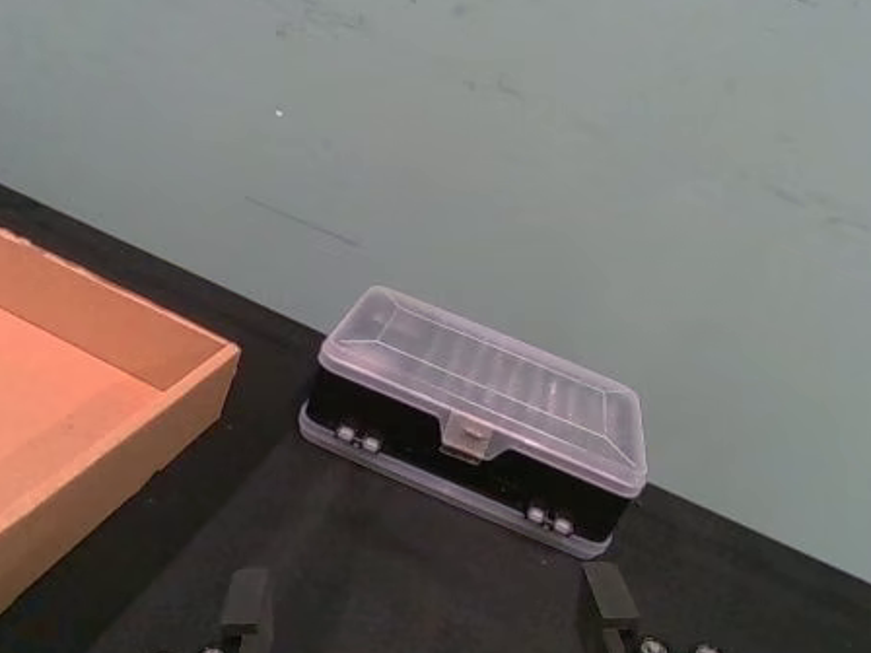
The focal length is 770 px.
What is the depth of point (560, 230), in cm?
64.8
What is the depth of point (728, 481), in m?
0.677
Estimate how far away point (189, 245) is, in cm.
77.5
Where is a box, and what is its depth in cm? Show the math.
Pixel: (450, 407)
Edge pixels: (319, 352), (642, 488)
Size in pixels = sqrt((642 - 319)^2 + (488 - 352)^2) = 350 px
Actual size: about 15.5 cm
Distance from the camera = focal length * actual size / size in pixels = 770 * 15.5 / 350 = 34.1 cm
